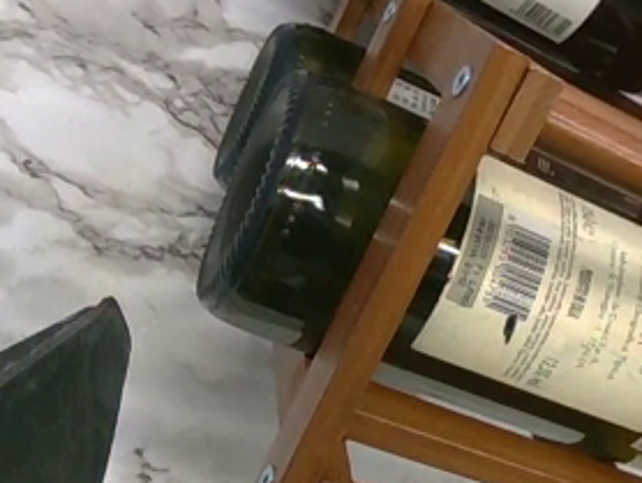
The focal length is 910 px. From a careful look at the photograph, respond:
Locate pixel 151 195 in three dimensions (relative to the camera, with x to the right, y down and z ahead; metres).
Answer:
(-0.074, -0.021, 0.411)

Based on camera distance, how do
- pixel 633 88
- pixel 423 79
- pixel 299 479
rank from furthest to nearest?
pixel 633 88, pixel 423 79, pixel 299 479

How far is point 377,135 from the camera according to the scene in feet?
0.790

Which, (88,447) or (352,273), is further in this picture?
(352,273)

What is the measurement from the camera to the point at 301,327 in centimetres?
24.3

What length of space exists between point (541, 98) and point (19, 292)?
25.5 centimetres

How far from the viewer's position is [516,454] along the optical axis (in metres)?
0.244

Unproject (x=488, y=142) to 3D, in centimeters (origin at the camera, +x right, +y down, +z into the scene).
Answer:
(3.6, -2.1, 18.9)

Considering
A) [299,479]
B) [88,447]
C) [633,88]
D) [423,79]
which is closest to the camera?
[88,447]

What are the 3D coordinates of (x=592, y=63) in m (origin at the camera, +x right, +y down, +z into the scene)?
(0.108, -0.071, 0.348)

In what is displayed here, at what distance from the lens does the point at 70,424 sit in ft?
0.433

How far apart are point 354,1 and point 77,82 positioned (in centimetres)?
13.3

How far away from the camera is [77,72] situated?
0.421 m

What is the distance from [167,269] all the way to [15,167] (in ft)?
0.247

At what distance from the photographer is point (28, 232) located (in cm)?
38.5

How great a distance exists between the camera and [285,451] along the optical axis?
215 mm

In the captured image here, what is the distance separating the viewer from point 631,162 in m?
0.200

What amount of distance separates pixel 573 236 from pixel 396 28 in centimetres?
9.0

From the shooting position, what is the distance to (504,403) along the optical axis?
25.4cm

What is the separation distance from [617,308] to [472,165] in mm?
80

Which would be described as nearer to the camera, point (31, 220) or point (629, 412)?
point (629, 412)

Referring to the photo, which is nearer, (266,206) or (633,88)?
(266,206)

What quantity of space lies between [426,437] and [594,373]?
0.052 m
